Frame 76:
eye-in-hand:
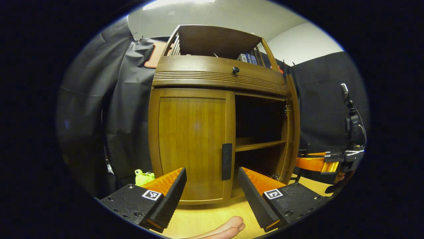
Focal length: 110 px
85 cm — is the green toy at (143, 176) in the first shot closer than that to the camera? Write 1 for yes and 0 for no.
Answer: 1
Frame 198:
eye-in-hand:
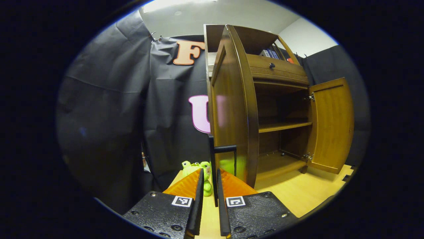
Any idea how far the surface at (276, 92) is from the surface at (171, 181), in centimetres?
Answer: 97.8 cm
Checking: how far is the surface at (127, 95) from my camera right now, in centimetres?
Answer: 36.8 cm
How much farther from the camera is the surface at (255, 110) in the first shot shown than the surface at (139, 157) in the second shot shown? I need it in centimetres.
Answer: 19.8 cm
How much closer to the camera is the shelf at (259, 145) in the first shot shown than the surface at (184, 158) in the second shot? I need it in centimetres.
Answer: 36.7 cm
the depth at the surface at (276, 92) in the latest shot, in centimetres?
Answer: 53.1 cm
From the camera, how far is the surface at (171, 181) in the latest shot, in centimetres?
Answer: 61.1 cm
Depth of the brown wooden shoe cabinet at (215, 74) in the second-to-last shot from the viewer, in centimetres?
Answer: 33.0 cm
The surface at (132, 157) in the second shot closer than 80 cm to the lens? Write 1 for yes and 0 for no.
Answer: 1
